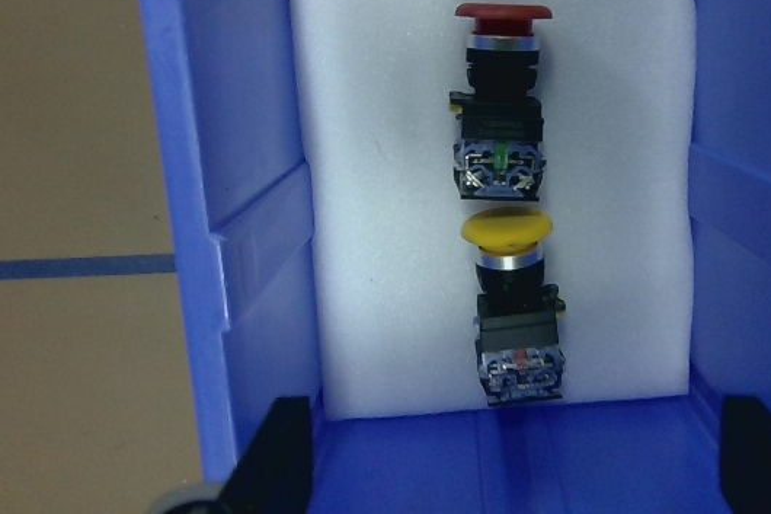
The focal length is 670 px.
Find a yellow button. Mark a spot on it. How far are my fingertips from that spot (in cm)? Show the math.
Where the fingertips would meet: pixel (521, 409), depth ≈ 16.0 cm
Yellow button: pixel (502, 230), depth ≈ 27.7 cm
Ahead = object depth - fingertip depth = 27.7 - 16.0 = 11.7 cm
Right of the fingertips ≈ 0.1 cm
Down from the fingertips ≈ -3.1 cm
Distance = sqrt(ahead^2 + right^2 + down^2) = sqrt(11.7^2 + 0.1^2 + (-3.1)^2) = 12.1 cm
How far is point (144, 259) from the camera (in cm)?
33.1
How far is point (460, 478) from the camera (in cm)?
27.7
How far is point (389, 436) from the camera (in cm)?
30.6
